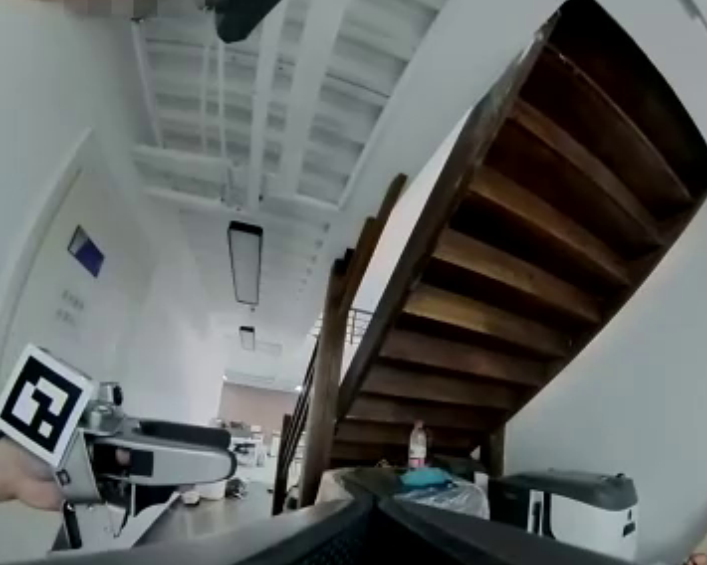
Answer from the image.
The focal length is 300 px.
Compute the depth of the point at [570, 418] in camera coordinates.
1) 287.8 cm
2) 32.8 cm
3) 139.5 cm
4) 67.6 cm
3
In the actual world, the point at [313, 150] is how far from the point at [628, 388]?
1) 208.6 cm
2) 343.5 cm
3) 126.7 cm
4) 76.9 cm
1
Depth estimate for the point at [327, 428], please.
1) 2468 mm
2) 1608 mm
2
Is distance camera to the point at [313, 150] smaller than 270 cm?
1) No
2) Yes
2
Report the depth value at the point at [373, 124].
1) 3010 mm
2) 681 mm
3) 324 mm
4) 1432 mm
4
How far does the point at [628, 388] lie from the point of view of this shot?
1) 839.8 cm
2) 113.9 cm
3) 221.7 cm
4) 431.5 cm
2
